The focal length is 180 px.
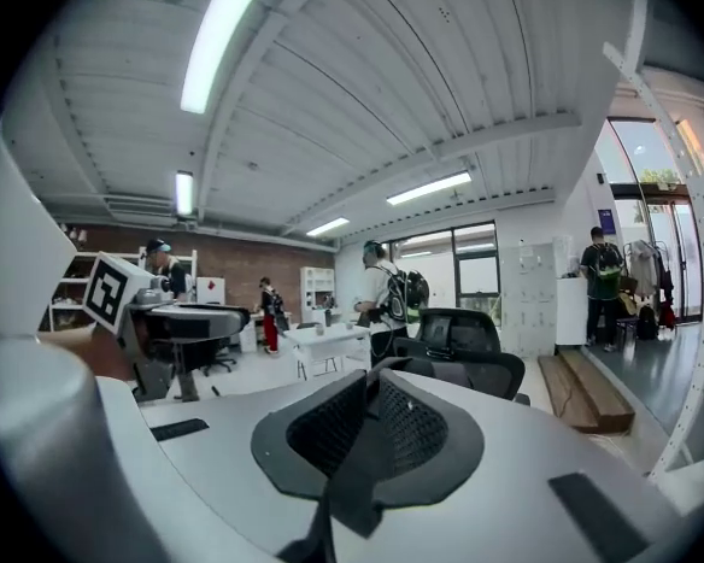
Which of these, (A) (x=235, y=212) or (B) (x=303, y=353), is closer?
(B) (x=303, y=353)

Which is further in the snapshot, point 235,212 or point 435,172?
point 235,212

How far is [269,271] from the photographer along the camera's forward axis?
463.4cm

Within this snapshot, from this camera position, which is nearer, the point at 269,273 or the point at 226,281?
the point at 226,281

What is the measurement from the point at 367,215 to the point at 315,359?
3.500 m

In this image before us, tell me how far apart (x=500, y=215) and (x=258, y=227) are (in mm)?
5527

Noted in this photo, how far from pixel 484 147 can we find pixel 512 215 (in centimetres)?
207.9

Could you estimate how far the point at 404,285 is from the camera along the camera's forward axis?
53.73 inches

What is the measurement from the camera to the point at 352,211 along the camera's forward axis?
12.938 ft

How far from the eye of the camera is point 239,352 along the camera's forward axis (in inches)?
137.95

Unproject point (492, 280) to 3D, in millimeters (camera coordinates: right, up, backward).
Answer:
(2915, 35, -3175)

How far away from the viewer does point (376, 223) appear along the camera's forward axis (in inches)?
186.33

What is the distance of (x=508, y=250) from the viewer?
2411mm

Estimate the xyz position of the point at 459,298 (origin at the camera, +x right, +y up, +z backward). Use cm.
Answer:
(243.3, -38.2, -370.4)

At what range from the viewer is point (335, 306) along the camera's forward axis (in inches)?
228.01

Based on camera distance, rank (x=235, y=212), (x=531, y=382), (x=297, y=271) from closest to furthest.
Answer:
(x=531, y=382)
(x=235, y=212)
(x=297, y=271)

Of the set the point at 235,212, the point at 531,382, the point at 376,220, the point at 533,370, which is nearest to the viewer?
the point at 531,382

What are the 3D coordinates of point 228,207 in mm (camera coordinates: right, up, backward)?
(-2547, 1491, -3291)

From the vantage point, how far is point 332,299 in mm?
5547

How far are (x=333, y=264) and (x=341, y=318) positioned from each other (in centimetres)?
175.5

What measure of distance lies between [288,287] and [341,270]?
1696mm

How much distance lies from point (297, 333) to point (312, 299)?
333.9 cm

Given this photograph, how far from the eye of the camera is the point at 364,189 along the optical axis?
2.613 metres
